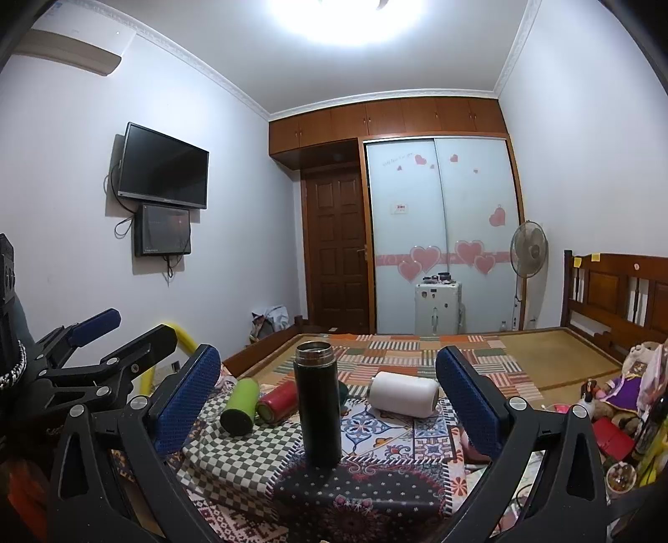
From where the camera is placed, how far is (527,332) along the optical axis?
1.274 meters

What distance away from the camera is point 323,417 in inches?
13.07

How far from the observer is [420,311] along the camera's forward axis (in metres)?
1.951

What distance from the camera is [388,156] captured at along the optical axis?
225.6cm

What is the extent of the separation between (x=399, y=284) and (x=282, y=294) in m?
1.301

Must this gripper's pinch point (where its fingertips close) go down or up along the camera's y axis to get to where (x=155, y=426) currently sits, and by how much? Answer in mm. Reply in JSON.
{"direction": "down", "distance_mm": 21}

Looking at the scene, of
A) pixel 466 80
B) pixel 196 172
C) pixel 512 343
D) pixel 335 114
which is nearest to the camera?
pixel 512 343

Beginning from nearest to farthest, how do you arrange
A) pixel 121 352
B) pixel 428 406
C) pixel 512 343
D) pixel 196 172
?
pixel 121 352 < pixel 428 406 < pixel 512 343 < pixel 196 172

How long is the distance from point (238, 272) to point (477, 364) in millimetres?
1878

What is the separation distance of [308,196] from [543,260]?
8.943 ft

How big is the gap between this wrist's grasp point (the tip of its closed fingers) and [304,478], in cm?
32.4

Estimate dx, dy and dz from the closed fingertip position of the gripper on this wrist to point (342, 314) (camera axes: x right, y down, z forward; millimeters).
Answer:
(194, 422, 3032)

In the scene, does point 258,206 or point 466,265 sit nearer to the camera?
point 466,265

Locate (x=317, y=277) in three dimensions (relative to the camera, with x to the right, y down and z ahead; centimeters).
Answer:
(-12.0, 0.6, 324.3)

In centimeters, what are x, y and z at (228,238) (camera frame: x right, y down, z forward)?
(-80.4, -32.0, 198.8)

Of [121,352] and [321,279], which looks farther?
[321,279]

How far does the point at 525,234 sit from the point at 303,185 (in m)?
2.619

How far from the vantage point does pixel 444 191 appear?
2.116m

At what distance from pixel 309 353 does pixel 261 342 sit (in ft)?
3.427

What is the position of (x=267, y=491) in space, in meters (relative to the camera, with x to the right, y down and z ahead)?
(-0.088, 0.319, 0.279)

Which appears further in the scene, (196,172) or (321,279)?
(321,279)

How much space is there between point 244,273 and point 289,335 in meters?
0.856

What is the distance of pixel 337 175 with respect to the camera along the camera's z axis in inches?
119.65

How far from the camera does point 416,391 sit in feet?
1.442

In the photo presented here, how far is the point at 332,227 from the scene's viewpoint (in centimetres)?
311.8

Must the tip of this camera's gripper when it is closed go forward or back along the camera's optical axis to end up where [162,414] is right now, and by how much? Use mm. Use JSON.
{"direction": "back", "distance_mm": 54}

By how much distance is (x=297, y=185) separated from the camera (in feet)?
10.509
